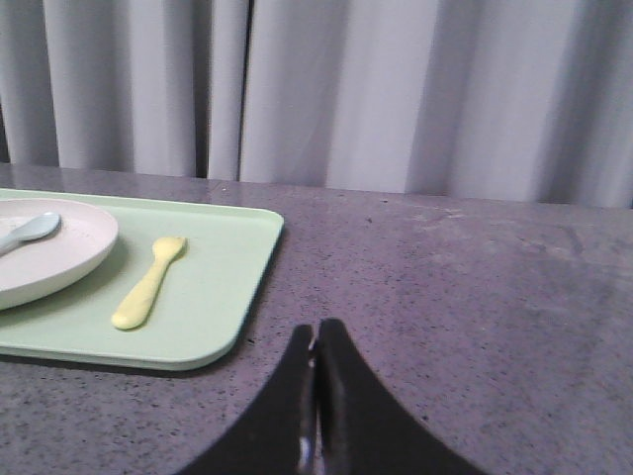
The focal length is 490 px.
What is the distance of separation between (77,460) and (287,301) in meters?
0.182

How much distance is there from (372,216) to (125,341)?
0.323m

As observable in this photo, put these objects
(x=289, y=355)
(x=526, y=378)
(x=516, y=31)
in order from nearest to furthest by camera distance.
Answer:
(x=289, y=355) < (x=526, y=378) < (x=516, y=31)

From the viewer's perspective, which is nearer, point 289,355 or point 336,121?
point 289,355

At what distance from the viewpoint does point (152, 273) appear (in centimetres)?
40.6

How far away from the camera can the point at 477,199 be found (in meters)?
0.644

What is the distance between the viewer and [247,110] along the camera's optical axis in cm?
63.3

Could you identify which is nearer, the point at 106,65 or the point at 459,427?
the point at 459,427

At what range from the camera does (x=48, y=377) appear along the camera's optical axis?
0.963 feet

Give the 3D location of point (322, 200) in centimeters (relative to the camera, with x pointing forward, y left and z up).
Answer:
(61.1, -1.2, 3.2)

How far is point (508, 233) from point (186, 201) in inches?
14.66

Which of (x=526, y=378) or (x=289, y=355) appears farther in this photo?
(x=526, y=378)

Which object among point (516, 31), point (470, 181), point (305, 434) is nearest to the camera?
point (305, 434)

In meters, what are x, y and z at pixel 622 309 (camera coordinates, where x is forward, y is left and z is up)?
(0.400, -0.252, -0.068)

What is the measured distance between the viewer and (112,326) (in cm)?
34.2

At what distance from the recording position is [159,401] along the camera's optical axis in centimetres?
28.0

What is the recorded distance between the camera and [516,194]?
0.648 metres

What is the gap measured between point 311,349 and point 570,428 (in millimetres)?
246

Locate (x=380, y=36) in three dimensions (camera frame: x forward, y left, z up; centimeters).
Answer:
(59.3, -8.1, 23.0)

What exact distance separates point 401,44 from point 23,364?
1.659 ft

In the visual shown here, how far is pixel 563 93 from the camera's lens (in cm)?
59.5

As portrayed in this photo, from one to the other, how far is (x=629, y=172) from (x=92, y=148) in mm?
718

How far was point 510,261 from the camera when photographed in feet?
1.549
